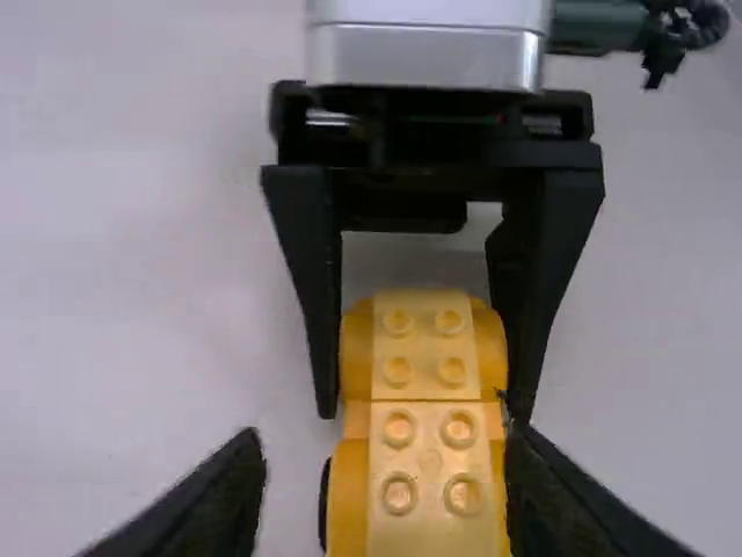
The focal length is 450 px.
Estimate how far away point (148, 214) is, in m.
0.230
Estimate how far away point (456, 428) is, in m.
0.119
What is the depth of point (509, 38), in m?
0.079
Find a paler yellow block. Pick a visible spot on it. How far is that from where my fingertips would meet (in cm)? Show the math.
Where the fingertips would meet: pixel (383, 447), depth ~ 9.5 cm
Paler yellow block: pixel (415, 487), depth ~ 11.2 cm
Forward = object depth - fingertip depth = 11.2 - 9.5 = 1.7 cm
Right of the fingertips ~ 0.8 cm
Down from the fingertips ~ 1.7 cm
Straight-line distance = sqrt(forward**2 + right**2 + down**2) = sqrt(1.7**2 + 0.8**2 + 1.7**2) = 2.5 cm
